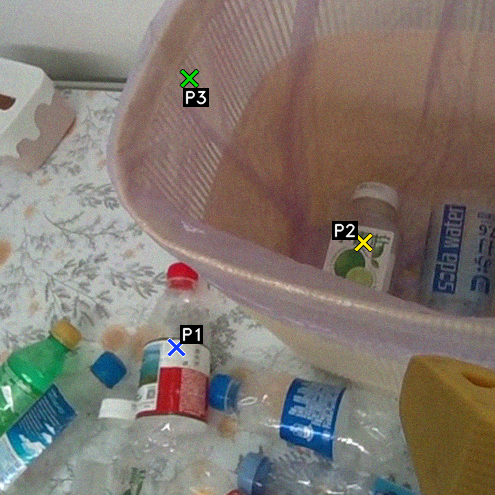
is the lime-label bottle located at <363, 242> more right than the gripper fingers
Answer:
yes
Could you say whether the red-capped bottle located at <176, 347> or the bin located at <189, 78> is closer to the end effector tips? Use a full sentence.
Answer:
When the red-capped bottle located at <176, 347> and the bin located at <189, 78> are compared by distance to the fingertips, the closer is the bin.
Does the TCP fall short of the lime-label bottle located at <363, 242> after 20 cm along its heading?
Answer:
yes
